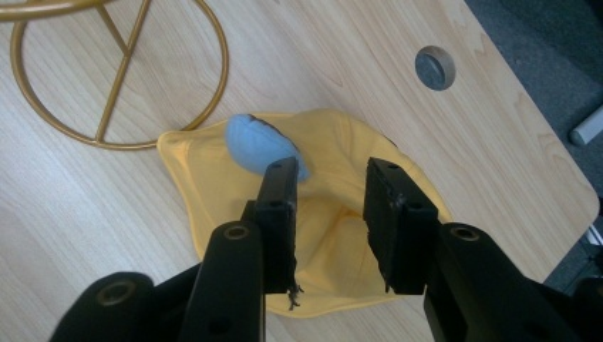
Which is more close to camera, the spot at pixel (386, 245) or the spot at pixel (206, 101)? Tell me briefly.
The spot at pixel (386, 245), by the look of it.
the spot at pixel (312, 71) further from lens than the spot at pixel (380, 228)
yes
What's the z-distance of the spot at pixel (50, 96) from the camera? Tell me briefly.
Somewhere near 0.238 m.
